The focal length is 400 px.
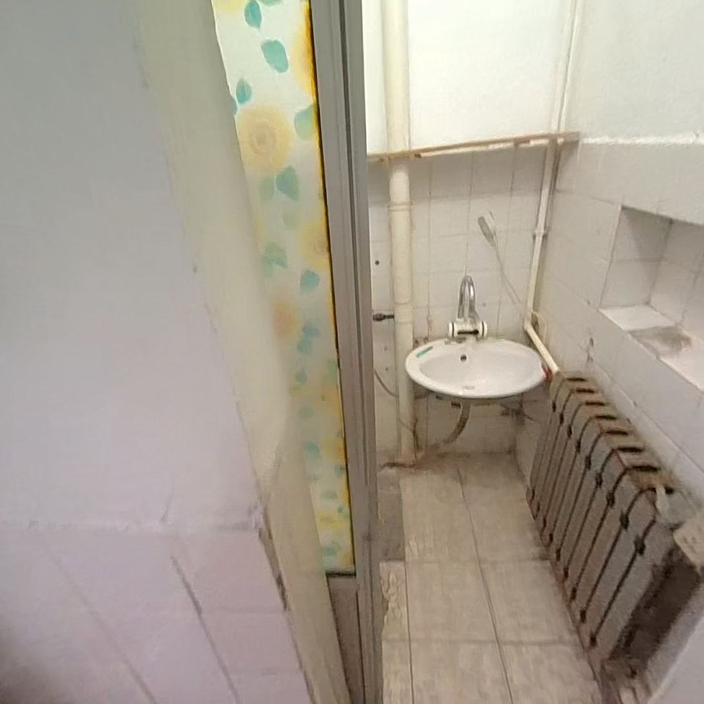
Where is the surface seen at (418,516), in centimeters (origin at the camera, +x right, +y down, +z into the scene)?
(33.6, 82.7, 198.3)

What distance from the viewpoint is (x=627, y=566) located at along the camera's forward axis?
95.9 centimetres

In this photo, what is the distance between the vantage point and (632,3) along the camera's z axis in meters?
1.09

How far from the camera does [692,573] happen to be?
2.652ft

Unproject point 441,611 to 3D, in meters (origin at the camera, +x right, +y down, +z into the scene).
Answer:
(0.355, 1.033, 1.560)

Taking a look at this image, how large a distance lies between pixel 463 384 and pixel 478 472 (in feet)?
2.16

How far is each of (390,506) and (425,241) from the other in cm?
133.2

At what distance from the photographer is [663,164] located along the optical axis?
95.6cm

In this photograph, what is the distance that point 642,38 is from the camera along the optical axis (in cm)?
106.7

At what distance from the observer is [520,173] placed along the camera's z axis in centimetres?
155.5

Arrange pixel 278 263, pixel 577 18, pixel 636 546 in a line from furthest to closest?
pixel 577 18 > pixel 636 546 > pixel 278 263

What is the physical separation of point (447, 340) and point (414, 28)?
1182 millimetres

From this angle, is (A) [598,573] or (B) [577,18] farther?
(B) [577,18]

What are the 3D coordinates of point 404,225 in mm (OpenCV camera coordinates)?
(210, -509, 1632)

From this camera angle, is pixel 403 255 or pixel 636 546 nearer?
pixel 636 546

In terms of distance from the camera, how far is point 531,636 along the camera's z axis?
4.757 feet

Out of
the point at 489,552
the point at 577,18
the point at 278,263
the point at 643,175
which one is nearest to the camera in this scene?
the point at 278,263

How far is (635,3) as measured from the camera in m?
1.08

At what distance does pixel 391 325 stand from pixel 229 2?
61.06 inches

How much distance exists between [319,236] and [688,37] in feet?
3.51

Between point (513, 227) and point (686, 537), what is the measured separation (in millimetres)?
1272

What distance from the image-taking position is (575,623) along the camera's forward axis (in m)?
1.27

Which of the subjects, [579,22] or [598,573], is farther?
[579,22]
